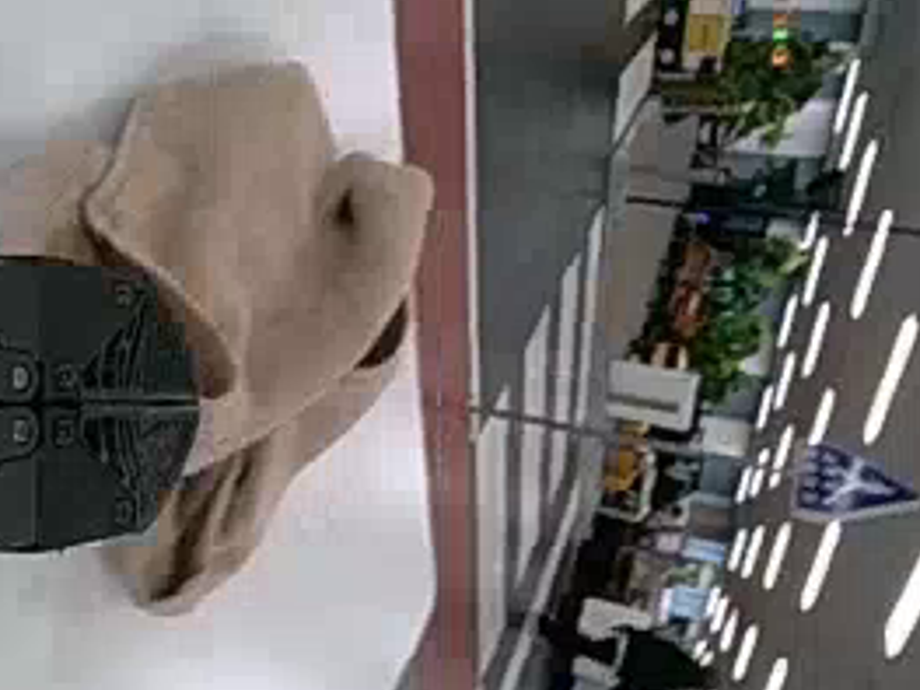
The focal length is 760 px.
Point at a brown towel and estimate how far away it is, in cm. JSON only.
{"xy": [274, 229], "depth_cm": 39.3}
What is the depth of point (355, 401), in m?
0.461
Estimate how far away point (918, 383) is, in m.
5.912
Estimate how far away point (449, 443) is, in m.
3.747
